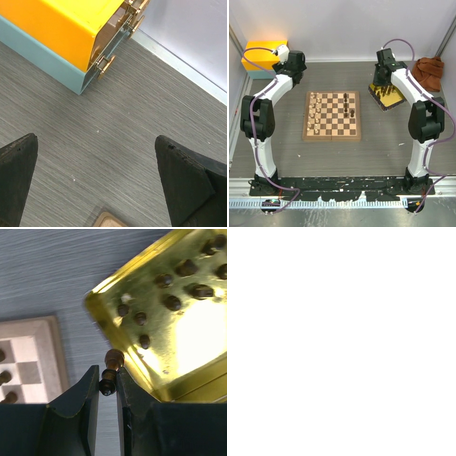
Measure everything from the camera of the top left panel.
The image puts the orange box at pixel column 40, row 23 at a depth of 18.2 centimetres.
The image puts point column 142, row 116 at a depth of 30.2 centimetres.
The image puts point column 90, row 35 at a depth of 15.7 centimetres.
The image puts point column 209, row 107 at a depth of 32.9 centimetres.
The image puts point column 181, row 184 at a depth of 10.3 centimetres.
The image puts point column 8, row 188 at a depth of 9.7 centimetres.
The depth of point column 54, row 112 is 27.6 centimetres.
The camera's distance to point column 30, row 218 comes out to 24.3 centimetres.
